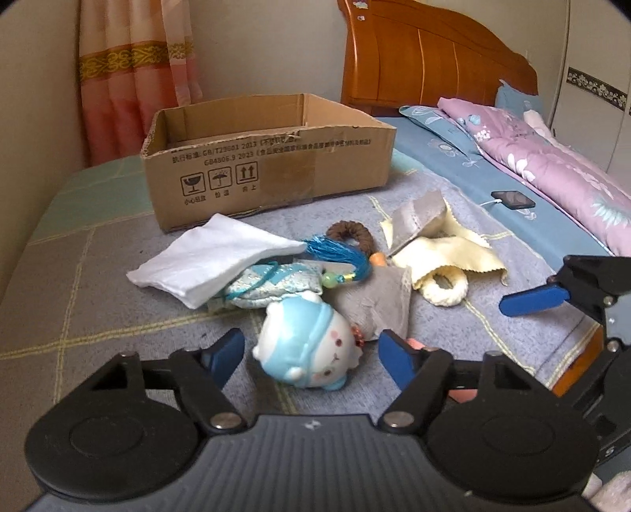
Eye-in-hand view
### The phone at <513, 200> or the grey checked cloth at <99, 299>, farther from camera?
The phone

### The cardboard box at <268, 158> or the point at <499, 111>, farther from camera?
The point at <499, 111>

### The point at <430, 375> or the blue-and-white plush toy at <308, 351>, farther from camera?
The blue-and-white plush toy at <308, 351>

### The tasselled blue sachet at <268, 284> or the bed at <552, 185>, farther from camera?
The bed

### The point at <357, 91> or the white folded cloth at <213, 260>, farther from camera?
The point at <357, 91>

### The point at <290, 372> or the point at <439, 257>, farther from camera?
The point at <439, 257>

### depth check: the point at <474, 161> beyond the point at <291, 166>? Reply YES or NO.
YES

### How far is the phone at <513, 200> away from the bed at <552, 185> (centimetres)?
20.7 cm

